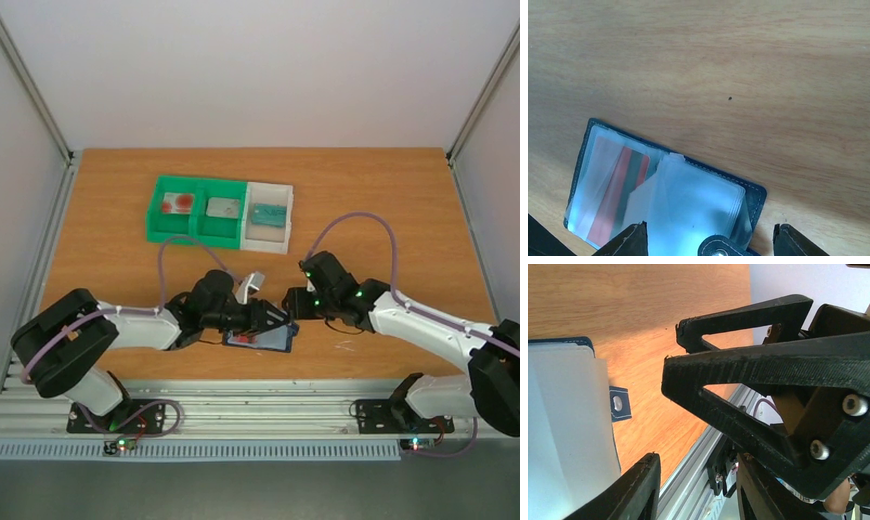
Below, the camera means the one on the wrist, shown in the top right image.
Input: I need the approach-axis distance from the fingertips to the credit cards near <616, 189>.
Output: 3.4 in.
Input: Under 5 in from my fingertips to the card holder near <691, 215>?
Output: Yes.
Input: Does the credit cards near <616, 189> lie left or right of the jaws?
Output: Left.
